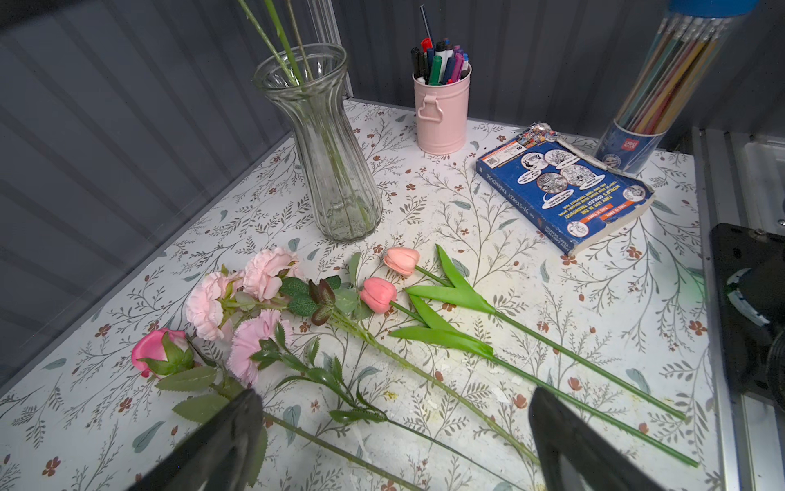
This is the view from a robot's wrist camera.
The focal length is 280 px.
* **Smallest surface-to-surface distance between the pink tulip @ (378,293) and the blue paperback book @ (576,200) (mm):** 206
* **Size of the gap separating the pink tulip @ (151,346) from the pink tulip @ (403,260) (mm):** 246
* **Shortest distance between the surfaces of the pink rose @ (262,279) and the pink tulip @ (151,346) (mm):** 86
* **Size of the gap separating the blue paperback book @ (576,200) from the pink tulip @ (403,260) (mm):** 160
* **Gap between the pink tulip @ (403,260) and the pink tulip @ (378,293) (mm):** 22
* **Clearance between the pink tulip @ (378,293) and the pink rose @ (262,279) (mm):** 93
